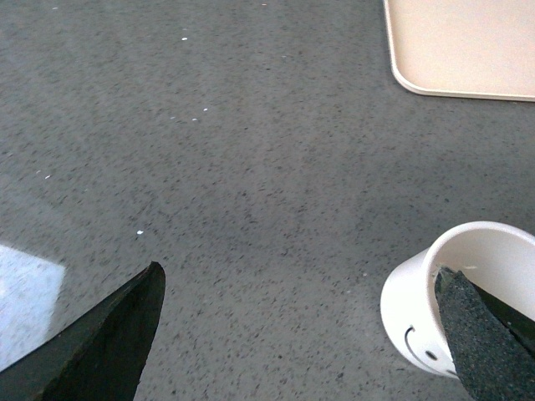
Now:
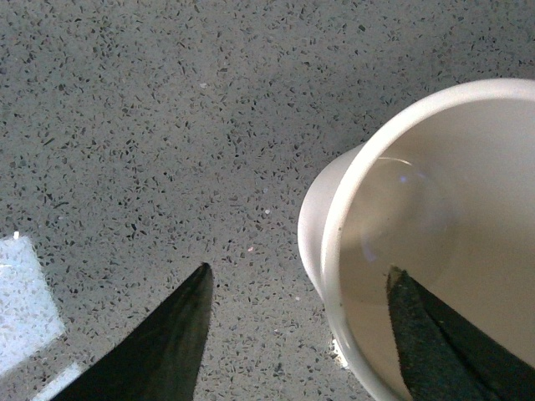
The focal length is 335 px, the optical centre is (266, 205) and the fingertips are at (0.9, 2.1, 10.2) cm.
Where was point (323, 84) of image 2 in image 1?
[417, 220]
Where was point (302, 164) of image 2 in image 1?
[393, 257]
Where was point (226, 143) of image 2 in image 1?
[354, 228]
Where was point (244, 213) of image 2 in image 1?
[351, 269]
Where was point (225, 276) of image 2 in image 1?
[328, 300]
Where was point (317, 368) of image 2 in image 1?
[365, 389]
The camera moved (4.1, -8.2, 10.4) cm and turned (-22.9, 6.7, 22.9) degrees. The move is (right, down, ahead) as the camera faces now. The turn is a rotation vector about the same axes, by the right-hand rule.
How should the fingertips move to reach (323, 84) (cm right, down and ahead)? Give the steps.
Same point in image 1: (417, 220)
Lens distortion: small
Corrected for the turn = (417, 220) rotated by (22.9, -6.7, -22.9) degrees = (351, 29)
Disparity in y = 29 − 84 = -55 px
Pixels from centre = 29 − 205 = -176 px
Depth = (focal length × move down − pixels from centre × move ahead) / disparity = (335 × (-8.2) − (-176) × 10.4) / (-55) = (-2747 − (-1830.4)) / (-55) = -916.6 / (-55) = 16.7 cm
Right of the camera = (x − centre x) × depth / focal length = (323 − 266) × 16.7 / 335 = 2.8 cm
Down from the camera = (y − centre y) × depth / focal length = (84 − 205) × 16.7 / 335 = -6.0 cm
Offset = (right, down, depth) − fingertips = (2.8, -6.0, 16.7) − (0.9, 2.1, 10.2) = (1.9, -8.1, 6.5) cm
Between the fingers? no
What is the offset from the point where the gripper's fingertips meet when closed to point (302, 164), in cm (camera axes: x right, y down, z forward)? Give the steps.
Same point in image 1: (393, 257)
Lens distortion: small
Corrected for the turn = (393, 257) rotated by (22.9, -6.7, -22.9) degrees = (338, 78)
Disparity in y = 78 − 164 = -86 px
Pixels from centre = 78 − 205 = -127 px
Depth = (focal length × move down − pixels from centre × move ahead) / disparity = (335 × (-8.2) − (-127) × 10.4) / (-86) = (-2747 − (-1320.8)) / (-86) = -1426.2 / (-86) = 16.6 cm
Right of the camera = (x − centre x) × depth / focal length = (302 − 266) × 16.6 / 335 = 1.8 cm
Down from the camera = (y − centre y) × depth / focal length = (164 − 205) × 16.6 / 335 = -2.0 cm
Offset = (right, down, depth) − fingertips = (1.8, -2.0, 16.6) − (0.9, 2.1, 10.2) = (0.9, -4.1, 6.4) cm
Between the fingers? no
